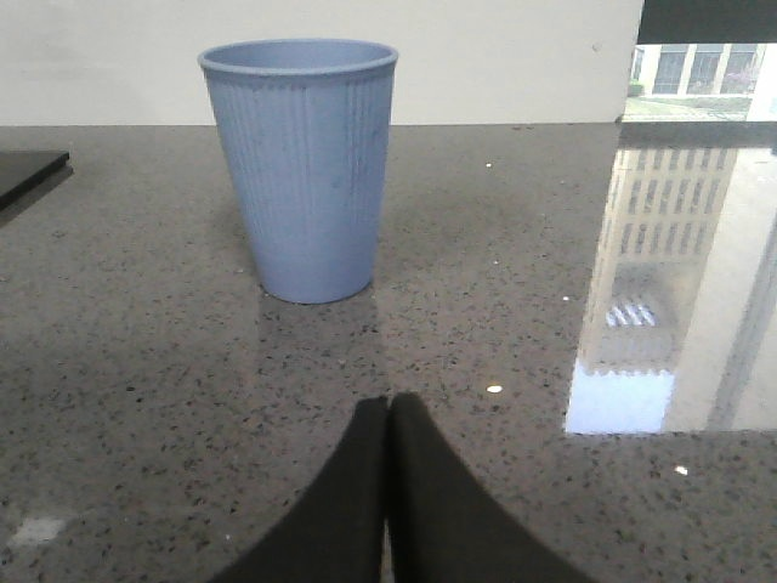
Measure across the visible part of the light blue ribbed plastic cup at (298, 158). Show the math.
True size ≈ 12.4 cm
Edge pixels: (298, 39), (298, 301)
Apparent size = 301 − 39 = 262 px
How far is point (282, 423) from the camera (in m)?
0.21
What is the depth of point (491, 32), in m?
0.52
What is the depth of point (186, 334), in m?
0.26
